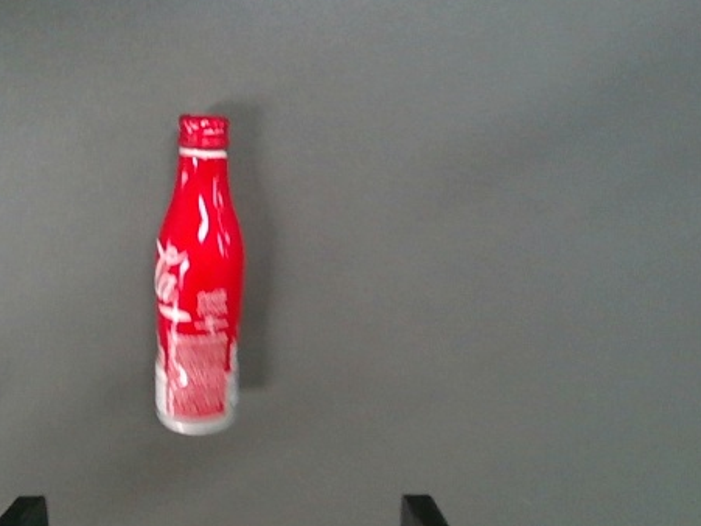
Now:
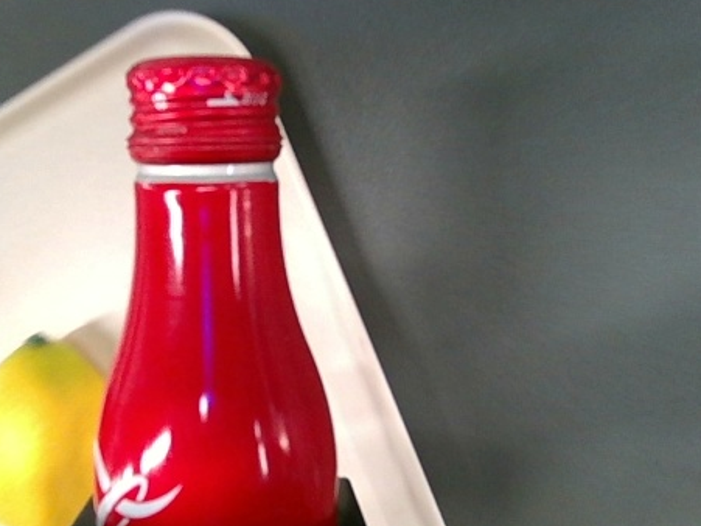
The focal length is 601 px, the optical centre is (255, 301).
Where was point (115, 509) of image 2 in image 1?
moved
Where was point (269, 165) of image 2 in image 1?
moved
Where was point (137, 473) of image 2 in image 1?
moved
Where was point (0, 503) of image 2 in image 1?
out of view
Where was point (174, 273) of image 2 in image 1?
moved
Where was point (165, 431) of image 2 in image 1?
moved
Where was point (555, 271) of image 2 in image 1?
out of view
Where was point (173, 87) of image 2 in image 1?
moved
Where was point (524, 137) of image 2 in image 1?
out of view
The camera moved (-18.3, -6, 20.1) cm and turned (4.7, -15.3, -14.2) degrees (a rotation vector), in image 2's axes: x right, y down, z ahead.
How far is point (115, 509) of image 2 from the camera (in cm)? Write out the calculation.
Same point in image 1: it moved, so can't triangulate
Estimated depth ≈ 11.0 cm
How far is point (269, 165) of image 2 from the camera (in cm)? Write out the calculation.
Same point in image 1: it moved, so can't triangulate
Estimated depth ≈ 10.5 cm
